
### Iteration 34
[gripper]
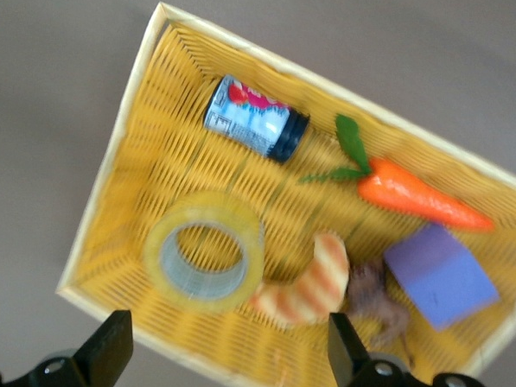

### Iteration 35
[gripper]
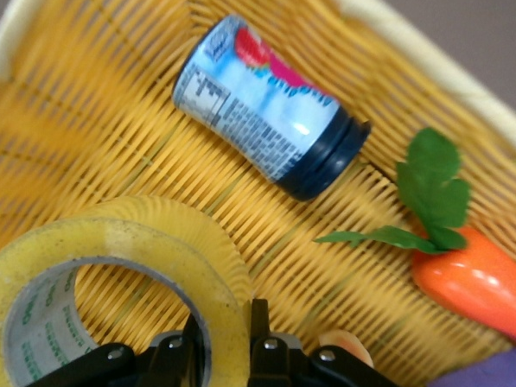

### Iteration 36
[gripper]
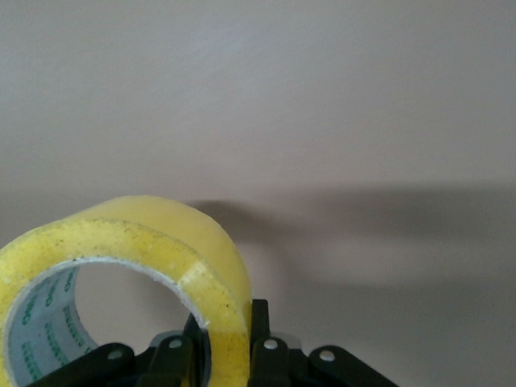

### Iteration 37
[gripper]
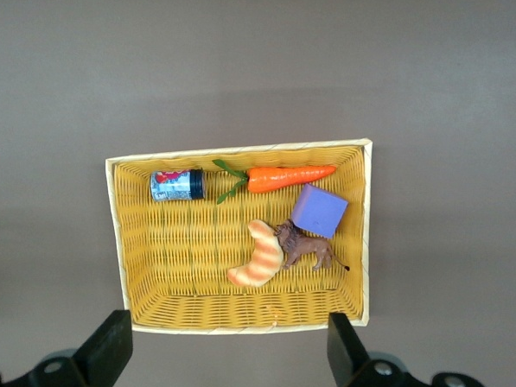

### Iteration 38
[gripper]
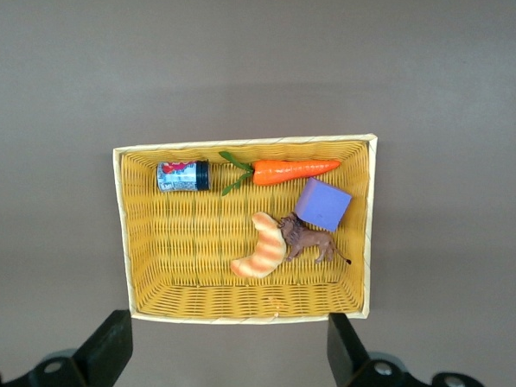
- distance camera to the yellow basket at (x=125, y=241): 0.52 metres
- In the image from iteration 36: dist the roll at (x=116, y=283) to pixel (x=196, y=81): 0.16 metres
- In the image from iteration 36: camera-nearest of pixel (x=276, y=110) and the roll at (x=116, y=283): pixel (x=276, y=110)
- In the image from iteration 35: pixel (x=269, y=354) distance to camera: 0.11 metres
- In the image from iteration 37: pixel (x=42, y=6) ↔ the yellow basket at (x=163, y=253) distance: 0.44 metres
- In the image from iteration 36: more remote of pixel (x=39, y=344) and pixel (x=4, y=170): pixel (x=4, y=170)
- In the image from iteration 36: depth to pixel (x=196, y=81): 0.22 metres
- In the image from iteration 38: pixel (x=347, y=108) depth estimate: 0.55 metres
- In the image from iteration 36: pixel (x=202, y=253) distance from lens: 0.12 metres
